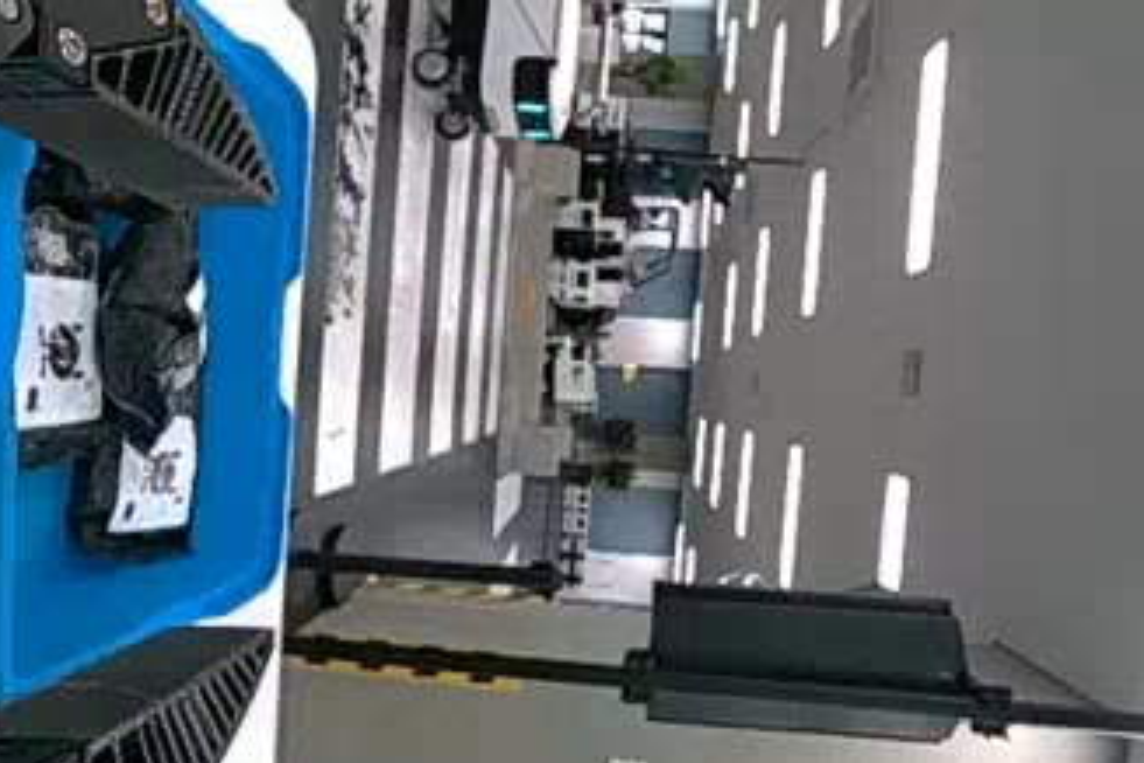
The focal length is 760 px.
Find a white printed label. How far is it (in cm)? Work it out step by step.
Pixel: (57, 376)
Edges: (57, 278), (57, 425)
Size in pixels = 425 − 278 = 147 px
Real size ≈ 6.7 cm
Depth = focal length × real size ÷ size in pixels = 760 × 6.7 ÷ 147 = 34.6 cm
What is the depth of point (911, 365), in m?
4.416
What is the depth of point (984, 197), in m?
3.652
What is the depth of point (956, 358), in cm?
381.6
